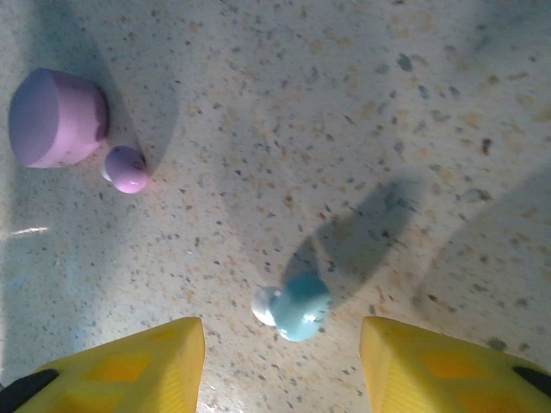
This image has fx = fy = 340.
Input: Pushing a blind up over this picture from the bottom, which disappears first: the loose pale blue earbud at pixel (293, 307) or the lilac earbud at pixel (127, 168)?
Output: the loose pale blue earbud
Input: To close up the packing gap between the gripper and the lilac earbud at pixel (127, 168), which direction should the lilac earbud at pixel (127, 168) be pushed, as seen from the camera, right or left?
Output: right
Input: If this photo were printed on thin paper and viewed through the back against a light, would the lilac earbud at pixel (127, 168) appear to the left or right of the loose pale blue earbud at pixel (293, 307)?
Output: right
